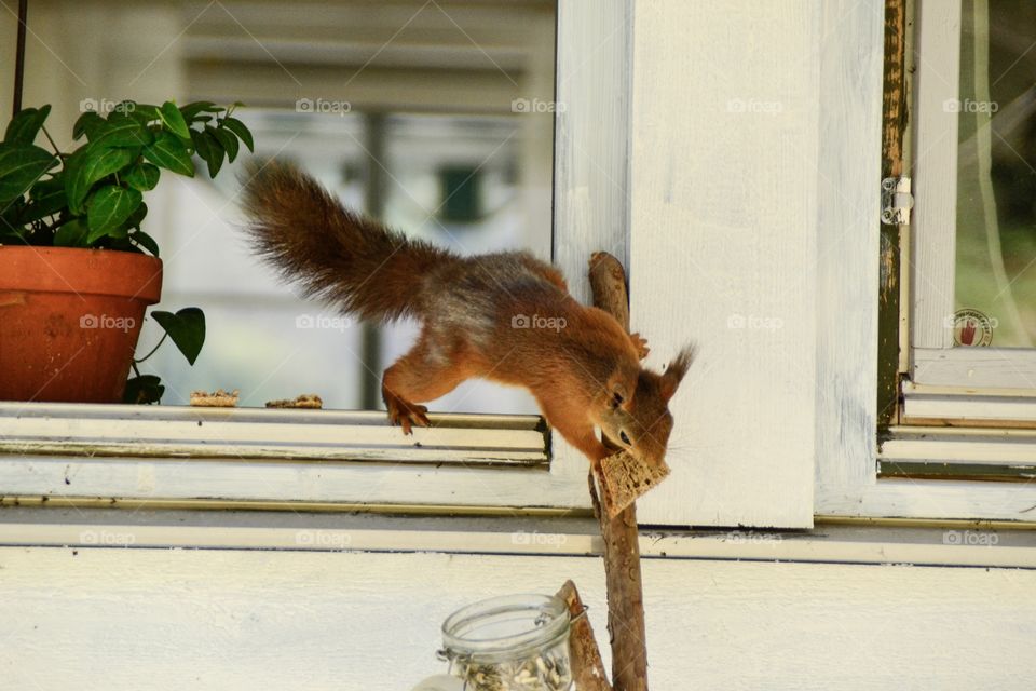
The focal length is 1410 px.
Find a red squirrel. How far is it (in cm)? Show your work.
Location: (466, 320)
Opposite edges: (243, 203), (670, 423)
Apparent span = sqrt((670 - 243)^2 + (423 - 203)^2) = 480 px
Physical span ≈ 35.0 cm
Depth = focal length * physical span / apparent span = 1410 * 35.0 / 480 = 102.8 cm
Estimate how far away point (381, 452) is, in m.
1.022
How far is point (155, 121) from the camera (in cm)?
113.8
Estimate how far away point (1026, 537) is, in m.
1.021
